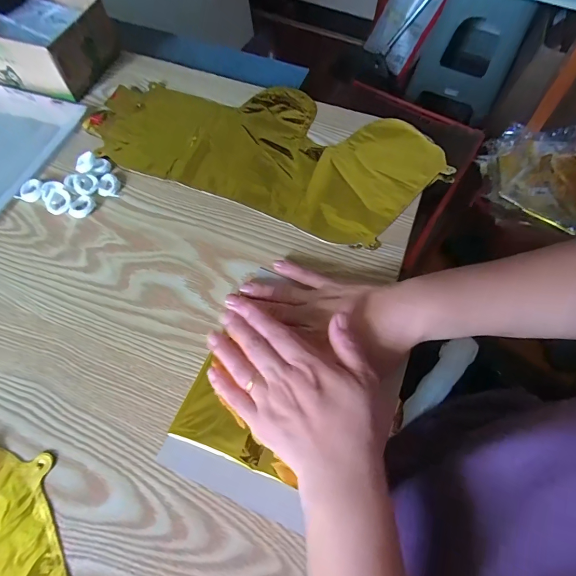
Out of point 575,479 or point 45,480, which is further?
point 45,480

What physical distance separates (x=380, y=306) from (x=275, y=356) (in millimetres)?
99

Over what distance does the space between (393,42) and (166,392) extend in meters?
2.150

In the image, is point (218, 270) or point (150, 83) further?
point (150, 83)

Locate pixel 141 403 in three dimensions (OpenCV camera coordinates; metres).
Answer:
(-0.125, 0.099, 0.305)

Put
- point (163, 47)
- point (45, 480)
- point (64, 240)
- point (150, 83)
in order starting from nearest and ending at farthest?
1. point (45, 480)
2. point (64, 240)
3. point (150, 83)
4. point (163, 47)

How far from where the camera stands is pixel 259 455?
279mm

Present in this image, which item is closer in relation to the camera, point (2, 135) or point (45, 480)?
point (45, 480)

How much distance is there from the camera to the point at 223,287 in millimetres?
357

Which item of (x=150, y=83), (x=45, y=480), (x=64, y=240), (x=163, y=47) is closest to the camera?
(x=45, y=480)

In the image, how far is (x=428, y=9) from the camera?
5.535 ft

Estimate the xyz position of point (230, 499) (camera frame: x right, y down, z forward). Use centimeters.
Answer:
(-4.4, 16.1, 27.2)

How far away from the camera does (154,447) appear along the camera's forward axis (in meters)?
0.289

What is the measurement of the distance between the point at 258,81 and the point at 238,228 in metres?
0.361

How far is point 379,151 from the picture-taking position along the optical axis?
441 mm

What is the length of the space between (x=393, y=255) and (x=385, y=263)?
0.013 meters

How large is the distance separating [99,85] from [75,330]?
1.229ft

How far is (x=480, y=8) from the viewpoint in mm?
1481

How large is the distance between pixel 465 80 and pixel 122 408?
78.08 inches

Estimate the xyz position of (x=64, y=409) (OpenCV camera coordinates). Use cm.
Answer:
(-18.9, 10.3, 30.3)

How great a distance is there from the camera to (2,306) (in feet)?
1.136

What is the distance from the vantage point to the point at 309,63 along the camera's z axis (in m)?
2.015

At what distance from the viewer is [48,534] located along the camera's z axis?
26.1cm
